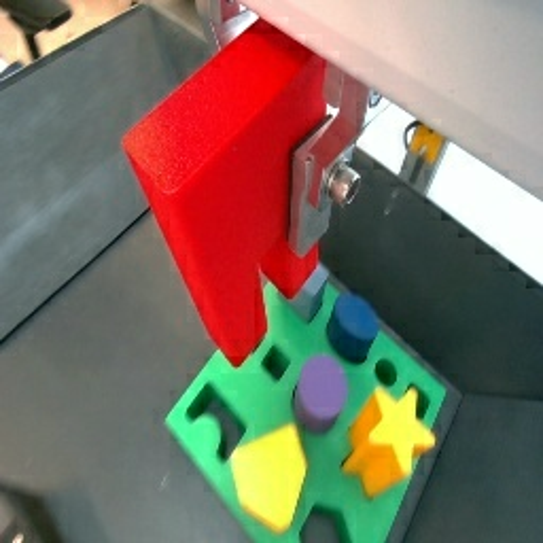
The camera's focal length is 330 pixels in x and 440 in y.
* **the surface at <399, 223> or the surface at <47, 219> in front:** The surface at <399, 223>
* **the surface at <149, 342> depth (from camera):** 17.9 inches
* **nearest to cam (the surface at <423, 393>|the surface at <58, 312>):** The surface at <423, 393>
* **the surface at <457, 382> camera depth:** 17.1 inches
